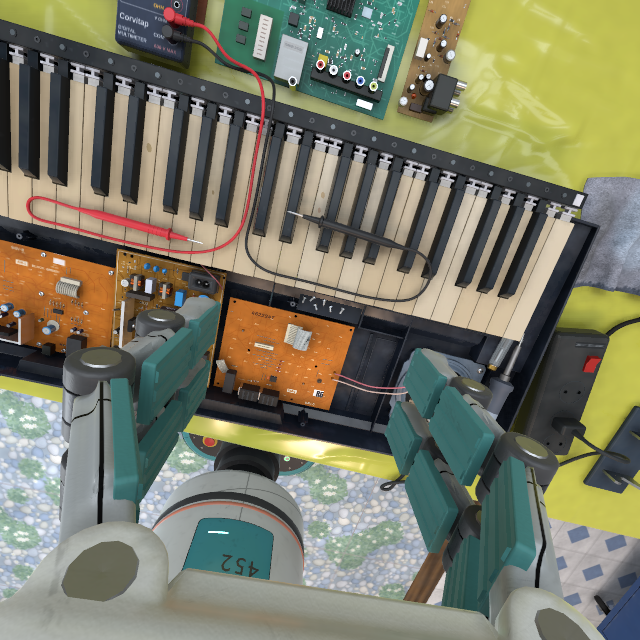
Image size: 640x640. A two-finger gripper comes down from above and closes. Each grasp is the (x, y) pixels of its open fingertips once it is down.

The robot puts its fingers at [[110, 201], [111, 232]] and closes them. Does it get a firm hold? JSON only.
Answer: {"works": true}

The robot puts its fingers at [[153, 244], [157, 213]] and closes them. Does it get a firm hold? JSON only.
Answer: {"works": true}

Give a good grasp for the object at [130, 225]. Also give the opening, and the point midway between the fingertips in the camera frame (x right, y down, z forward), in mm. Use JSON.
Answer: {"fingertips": [[117, 234], [119, 203]], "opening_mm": 31, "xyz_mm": [-205, -102, 354]}

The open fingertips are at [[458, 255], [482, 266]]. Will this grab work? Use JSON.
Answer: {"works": true}

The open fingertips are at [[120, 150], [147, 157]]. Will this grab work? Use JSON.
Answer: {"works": true}

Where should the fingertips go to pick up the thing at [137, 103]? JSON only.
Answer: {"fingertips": [[116, 146], [151, 156]]}

